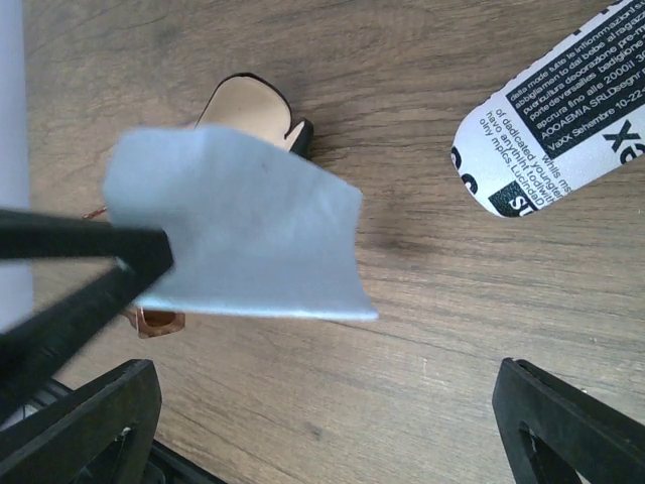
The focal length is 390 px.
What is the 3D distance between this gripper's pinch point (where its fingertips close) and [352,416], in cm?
21.0

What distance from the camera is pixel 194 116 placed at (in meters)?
0.360

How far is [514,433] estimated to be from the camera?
0.265 feet

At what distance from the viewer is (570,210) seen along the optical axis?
0.656 feet

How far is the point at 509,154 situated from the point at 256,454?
31.2 cm

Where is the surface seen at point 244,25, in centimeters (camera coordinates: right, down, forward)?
(-6.2, -17.7, 31.9)

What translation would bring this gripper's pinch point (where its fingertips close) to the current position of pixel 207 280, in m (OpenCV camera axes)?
(-0.042, -0.021, 0.044)

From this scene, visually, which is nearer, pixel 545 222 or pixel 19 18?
pixel 545 222

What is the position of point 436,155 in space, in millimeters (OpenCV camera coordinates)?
(70, -52, 237)

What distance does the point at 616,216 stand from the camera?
0.189m

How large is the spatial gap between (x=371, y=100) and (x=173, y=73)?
8.62 inches

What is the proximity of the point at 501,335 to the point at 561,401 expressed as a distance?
16.7cm

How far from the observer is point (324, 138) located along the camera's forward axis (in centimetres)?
28.2

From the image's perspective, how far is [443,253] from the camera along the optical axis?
23.8 centimetres

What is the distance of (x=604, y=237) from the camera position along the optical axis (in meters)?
0.192

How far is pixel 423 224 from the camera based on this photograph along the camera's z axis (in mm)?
244

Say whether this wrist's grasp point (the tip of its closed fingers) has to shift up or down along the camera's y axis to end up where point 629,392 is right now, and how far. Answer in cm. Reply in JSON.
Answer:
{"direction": "down", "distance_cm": 3.9}

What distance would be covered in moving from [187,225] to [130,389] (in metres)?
0.070

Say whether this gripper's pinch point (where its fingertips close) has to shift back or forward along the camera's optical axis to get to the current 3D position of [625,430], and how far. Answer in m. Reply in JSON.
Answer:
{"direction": "back", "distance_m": 0.034}

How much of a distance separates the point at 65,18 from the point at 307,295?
0.539 m

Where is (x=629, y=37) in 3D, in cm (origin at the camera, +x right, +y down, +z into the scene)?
(12.0, -7.9, 15.2)

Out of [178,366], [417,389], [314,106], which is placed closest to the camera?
[417,389]

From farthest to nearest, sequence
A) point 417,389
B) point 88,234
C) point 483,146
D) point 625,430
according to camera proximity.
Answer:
point 417,389, point 483,146, point 88,234, point 625,430

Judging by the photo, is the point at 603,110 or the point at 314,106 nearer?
the point at 603,110

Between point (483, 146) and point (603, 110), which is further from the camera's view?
point (483, 146)

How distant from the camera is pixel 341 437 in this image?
0.949 ft

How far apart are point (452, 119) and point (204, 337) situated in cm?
28.5
